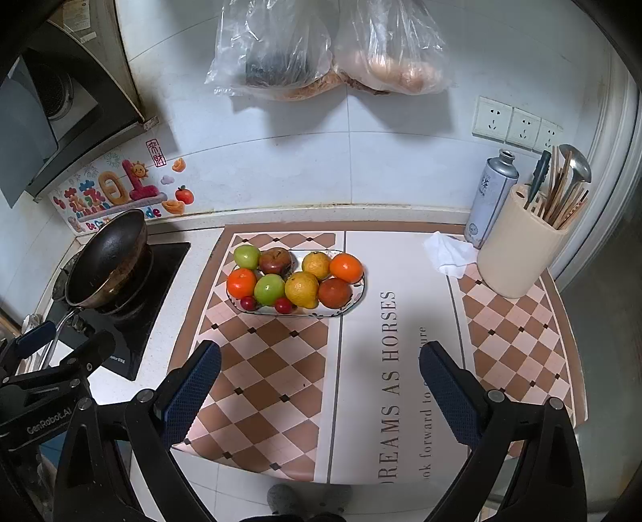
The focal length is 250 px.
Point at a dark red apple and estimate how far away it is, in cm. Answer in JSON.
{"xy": [275, 259], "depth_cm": 47.3}
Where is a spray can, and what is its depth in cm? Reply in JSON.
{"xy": [500, 174], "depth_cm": 36.7}
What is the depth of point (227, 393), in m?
0.376
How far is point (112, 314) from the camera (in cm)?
48.5
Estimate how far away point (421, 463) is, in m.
0.272
